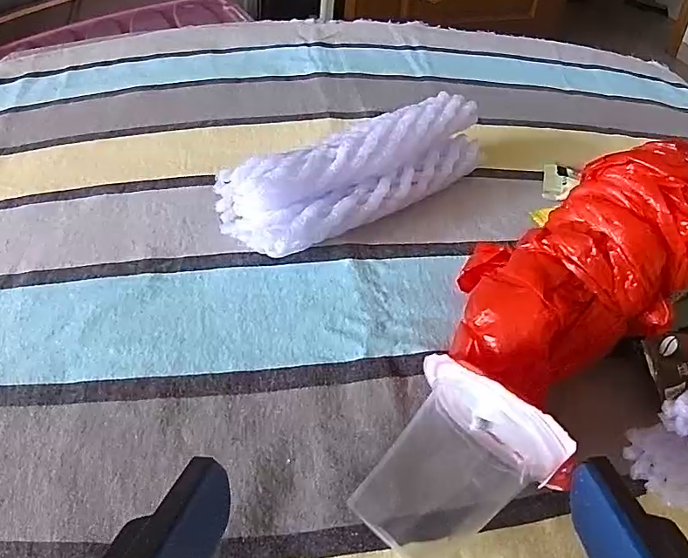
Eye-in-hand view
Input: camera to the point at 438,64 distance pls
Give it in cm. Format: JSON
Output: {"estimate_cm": 32.9}
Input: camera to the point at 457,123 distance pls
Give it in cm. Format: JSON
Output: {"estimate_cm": 20.9}
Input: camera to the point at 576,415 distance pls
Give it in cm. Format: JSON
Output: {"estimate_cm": 15.2}
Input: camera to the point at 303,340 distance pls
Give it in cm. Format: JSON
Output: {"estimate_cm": 16.7}
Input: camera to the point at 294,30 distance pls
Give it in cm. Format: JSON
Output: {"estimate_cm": 35.3}
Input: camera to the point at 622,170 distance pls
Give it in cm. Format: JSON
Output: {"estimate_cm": 14.3}
